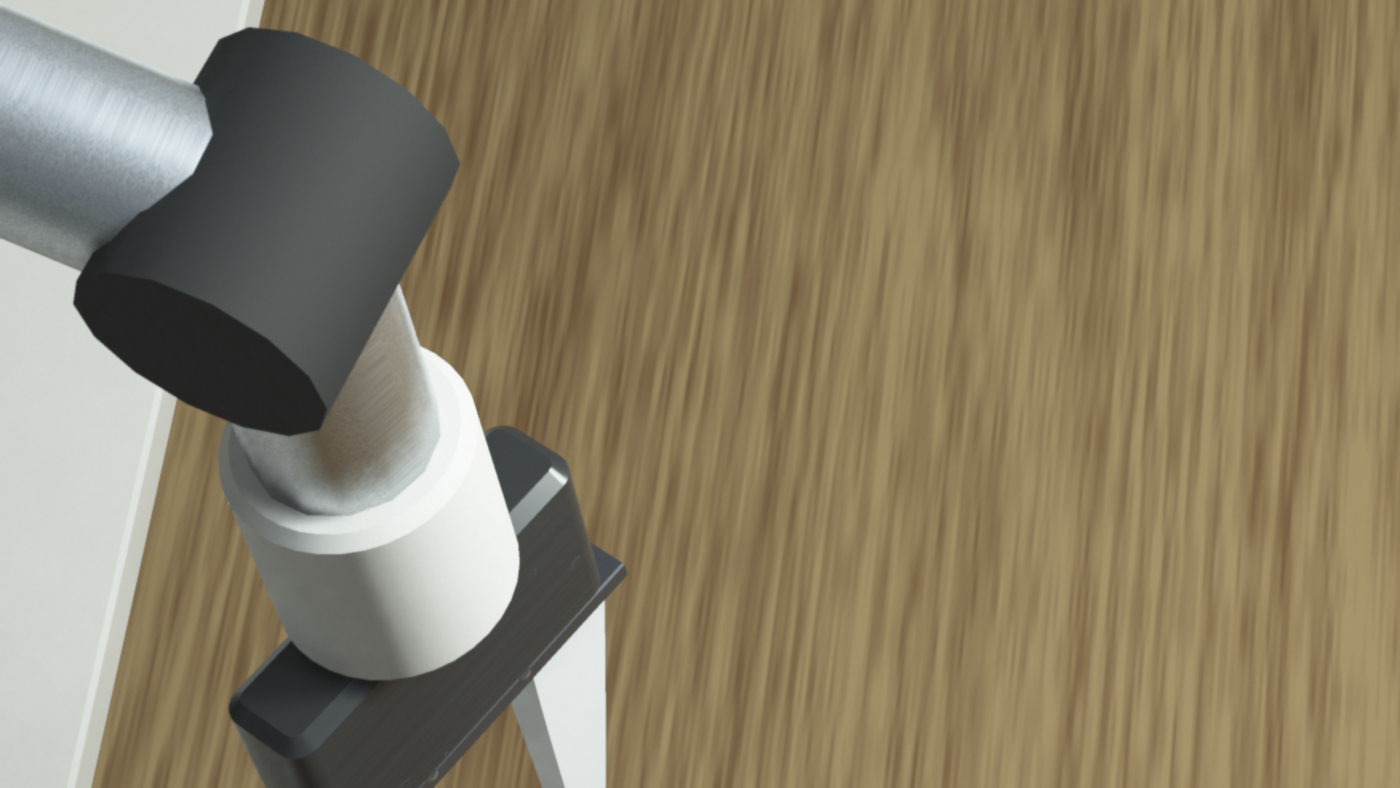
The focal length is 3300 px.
With the spot at pixel (343, 333) set to zero depth, the spot at pixel (549, 716) sits at 20.1 cm.
The straight-line distance between the spot at pixel (414, 296) and the spot at pixel (549, 716) is 97.9 cm.
Of the spot at pixel (277, 200) and the spot at pixel (414, 296), the camera is closer to the spot at pixel (277, 200).
The camera's distance to the spot at pixel (83, 413) is greater than its distance to the spot at pixel (359, 692) by 36.0 cm.
The spot at pixel (277, 200) and the spot at pixel (711, 118) are 123.4 cm apart.
